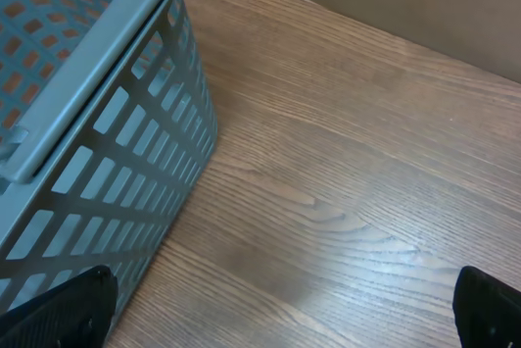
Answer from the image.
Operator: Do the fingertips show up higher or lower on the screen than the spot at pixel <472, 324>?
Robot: The fingertips are higher in the picture.
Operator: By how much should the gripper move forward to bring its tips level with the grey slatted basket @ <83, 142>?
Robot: Something like 0.068 m.
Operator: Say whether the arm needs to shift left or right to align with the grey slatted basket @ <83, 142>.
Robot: Confirmed: left.
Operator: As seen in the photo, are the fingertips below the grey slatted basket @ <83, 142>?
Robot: Yes.
